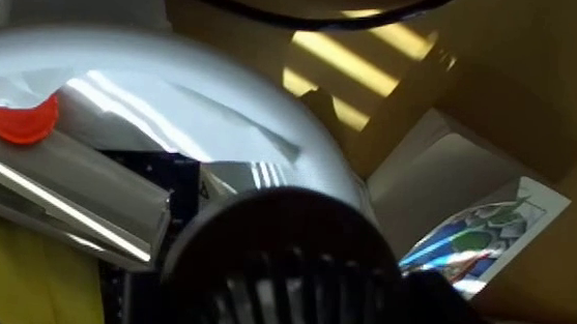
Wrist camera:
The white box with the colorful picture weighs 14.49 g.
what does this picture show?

A robot's wrist or gripper camera view of mixed items against a brown background, including shiny plastic, a silvery tube and a white box with a colorful print.

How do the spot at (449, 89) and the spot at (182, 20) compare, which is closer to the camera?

the spot at (182, 20)

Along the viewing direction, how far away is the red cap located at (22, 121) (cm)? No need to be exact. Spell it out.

thirty-two centimetres

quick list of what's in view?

red cap, silvery tube, clear plastic, white box with a colorful picture, dark ribbed part, cable, yellow item

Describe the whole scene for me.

A close-up, dim view of a cluttered brown space, with a dark ribbed part at the bottom and a shiny, clear curved shape behind it. A silvery tube and a red cap are on the left, with something yellow below them. On the right is a white box with a colorful picture, and bright stripes of light fall on the brown surface above.

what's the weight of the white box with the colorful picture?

14.49 g

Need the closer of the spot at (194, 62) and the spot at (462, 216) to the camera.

the spot at (194, 62)

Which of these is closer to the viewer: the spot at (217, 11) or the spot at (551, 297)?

the spot at (217, 11)

